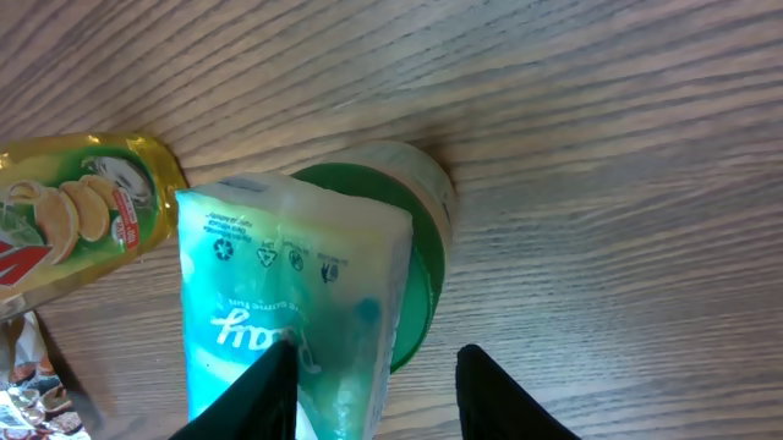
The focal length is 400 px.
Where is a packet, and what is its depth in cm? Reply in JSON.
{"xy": [91, 182], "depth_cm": 16.7}
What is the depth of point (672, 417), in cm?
19.1
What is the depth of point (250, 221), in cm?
8.3
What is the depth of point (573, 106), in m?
0.16
